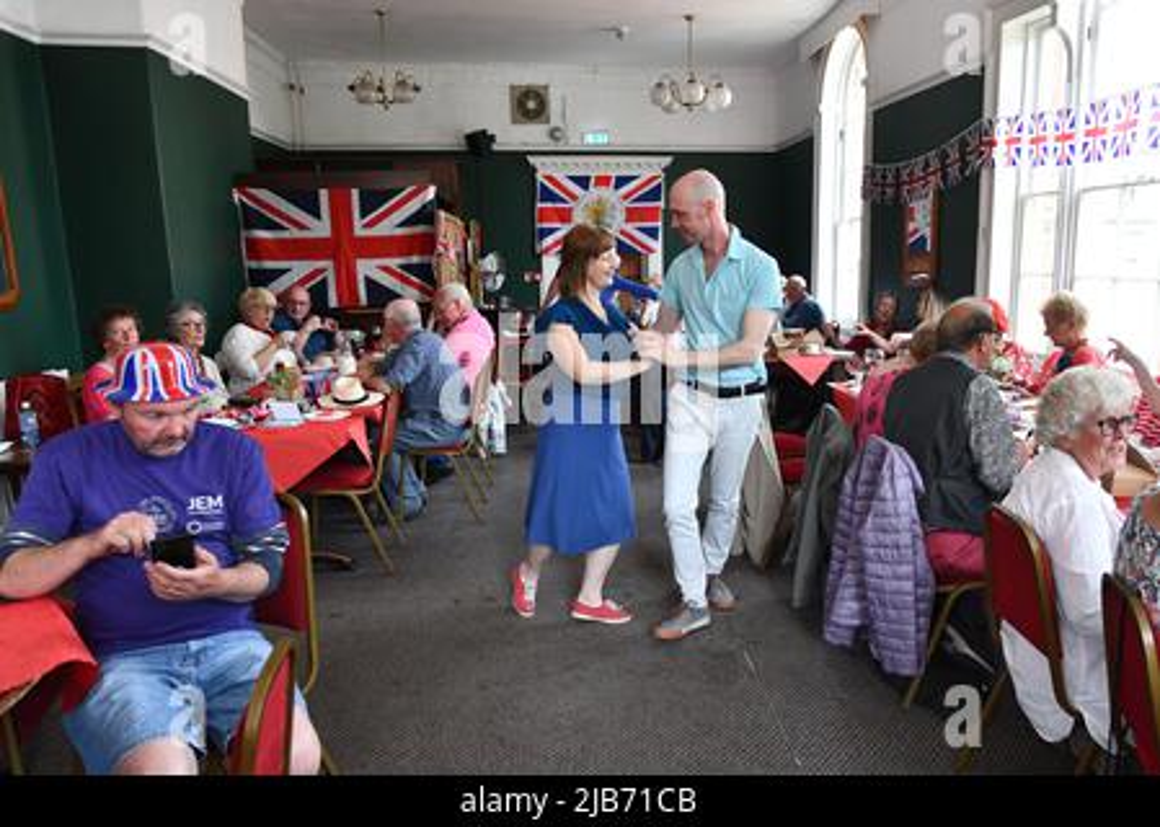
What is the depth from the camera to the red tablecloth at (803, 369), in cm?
523.4
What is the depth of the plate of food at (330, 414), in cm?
339.6
